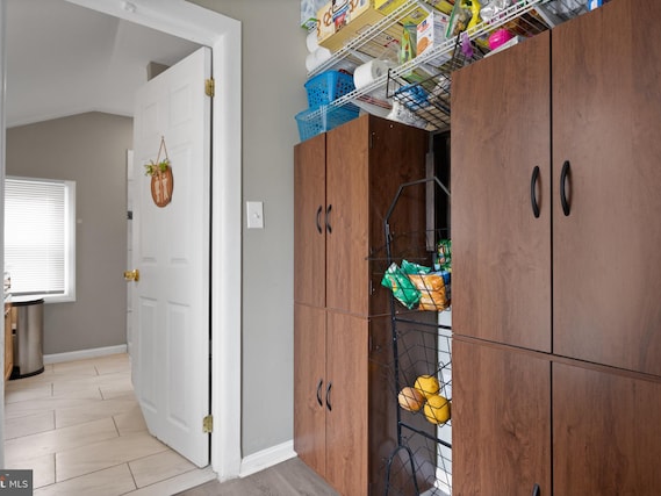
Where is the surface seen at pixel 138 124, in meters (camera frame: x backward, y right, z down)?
(-2.46, -1.20, -0.77)

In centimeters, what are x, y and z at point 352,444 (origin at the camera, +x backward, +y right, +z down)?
(-163, 9, 81)

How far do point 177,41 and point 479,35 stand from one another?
79.9 inches

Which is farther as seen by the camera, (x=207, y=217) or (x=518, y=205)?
(x=207, y=217)

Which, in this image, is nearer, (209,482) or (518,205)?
(518,205)

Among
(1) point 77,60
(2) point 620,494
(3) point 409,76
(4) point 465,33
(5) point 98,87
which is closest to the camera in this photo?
(2) point 620,494

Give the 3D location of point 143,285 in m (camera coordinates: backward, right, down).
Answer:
(-2.39, -1.14, 0.23)

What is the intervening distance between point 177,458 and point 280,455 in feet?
1.82

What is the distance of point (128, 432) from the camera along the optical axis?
2384 millimetres

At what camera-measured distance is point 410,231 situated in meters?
1.71

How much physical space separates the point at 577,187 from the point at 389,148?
81cm

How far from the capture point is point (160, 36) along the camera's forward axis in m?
2.49

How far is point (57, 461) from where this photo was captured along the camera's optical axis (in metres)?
2.04

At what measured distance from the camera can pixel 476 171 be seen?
120 cm

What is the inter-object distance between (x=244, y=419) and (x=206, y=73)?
1705mm

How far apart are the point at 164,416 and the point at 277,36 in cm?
214

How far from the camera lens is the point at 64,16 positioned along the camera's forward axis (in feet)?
7.36

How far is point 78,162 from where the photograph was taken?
4020mm

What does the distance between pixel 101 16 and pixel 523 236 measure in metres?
2.61

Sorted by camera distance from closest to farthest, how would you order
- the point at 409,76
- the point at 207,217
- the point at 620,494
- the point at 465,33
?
the point at 620,494 < the point at 465,33 < the point at 409,76 < the point at 207,217

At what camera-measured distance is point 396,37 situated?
1.69 m

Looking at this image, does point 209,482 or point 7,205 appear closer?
point 209,482

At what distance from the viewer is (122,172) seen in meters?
4.23
